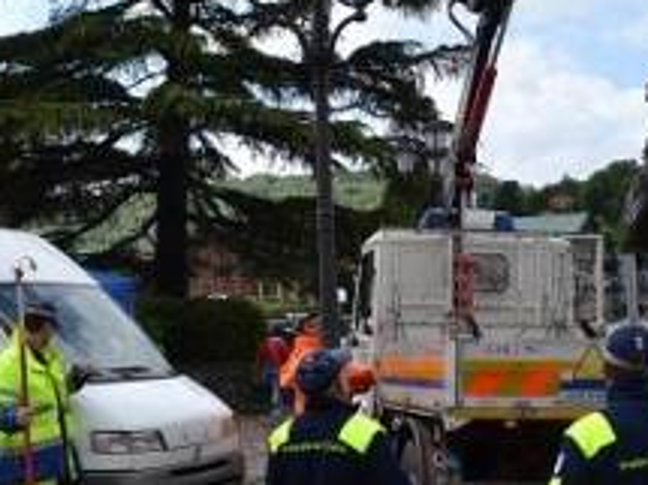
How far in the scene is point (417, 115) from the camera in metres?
27.5

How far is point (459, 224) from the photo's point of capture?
13.6 m

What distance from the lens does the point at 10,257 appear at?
10.9 metres

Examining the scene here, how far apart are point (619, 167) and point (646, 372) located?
34.5 ft

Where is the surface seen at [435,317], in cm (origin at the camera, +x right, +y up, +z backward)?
(95, -64, -1284)

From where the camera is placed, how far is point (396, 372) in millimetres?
11262

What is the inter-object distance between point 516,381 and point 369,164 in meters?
16.7

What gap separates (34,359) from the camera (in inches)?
360

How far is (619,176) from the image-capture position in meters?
14.3

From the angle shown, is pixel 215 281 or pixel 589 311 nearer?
pixel 589 311

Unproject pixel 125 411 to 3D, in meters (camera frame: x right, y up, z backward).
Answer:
(-1.29, -1.10, -10.02)

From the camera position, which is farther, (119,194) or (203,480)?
(119,194)

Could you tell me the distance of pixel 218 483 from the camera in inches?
419

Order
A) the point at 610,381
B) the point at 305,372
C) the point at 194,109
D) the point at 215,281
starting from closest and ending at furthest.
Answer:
the point at 610,381
the point at 305,372
the point at 194,109
the point at 215,281

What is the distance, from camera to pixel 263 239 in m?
27.8

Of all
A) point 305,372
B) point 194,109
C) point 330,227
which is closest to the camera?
point 305,372

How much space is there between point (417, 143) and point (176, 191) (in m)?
4.97

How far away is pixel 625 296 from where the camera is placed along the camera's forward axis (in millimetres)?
12759

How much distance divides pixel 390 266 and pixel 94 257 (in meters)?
15.6

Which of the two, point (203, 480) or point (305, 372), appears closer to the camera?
point (305, 372)

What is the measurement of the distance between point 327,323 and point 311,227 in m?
14.4

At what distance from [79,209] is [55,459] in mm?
18201

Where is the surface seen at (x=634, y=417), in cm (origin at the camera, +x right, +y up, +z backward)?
(98, -55, -472)
